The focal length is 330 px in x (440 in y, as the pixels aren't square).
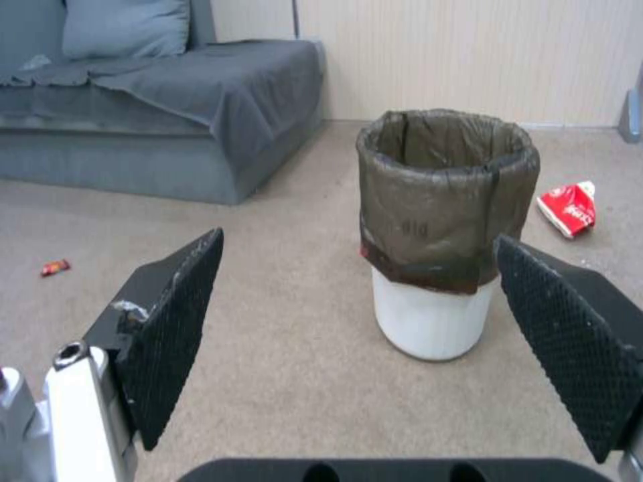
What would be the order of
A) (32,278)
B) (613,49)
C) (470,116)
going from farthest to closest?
(613,49), (32,278), (470,116)

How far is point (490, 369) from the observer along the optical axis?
1.674 ft

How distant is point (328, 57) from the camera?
1517mm

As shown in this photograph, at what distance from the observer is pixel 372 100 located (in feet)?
5.01

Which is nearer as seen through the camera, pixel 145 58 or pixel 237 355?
pixel 237 355

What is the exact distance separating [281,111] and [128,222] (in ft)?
1.84

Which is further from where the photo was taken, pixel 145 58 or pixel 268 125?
pixel 145 58

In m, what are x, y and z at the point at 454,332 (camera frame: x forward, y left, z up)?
(0.499, -0.203, -0.100)

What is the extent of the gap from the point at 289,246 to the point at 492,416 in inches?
20.95

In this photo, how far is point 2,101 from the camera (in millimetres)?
1166

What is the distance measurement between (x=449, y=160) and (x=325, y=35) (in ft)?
3.57

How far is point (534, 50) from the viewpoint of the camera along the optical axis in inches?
49.32

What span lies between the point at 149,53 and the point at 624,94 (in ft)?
6.22

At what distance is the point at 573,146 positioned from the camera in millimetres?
1146

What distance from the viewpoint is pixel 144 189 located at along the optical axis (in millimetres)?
1141

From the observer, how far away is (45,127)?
1.14 metres

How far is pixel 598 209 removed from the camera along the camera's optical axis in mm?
824

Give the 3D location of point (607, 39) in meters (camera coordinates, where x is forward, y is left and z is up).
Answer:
(1.172, -1.031, 0.559)

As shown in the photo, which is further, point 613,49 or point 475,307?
point 613,49

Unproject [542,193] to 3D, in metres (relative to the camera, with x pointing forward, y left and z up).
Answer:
(0.909, -0.617, 0.109)

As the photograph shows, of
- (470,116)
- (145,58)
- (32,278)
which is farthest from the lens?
(145,58)

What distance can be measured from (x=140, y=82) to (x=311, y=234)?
0.61 metres

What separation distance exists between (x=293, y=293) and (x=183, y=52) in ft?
3.85
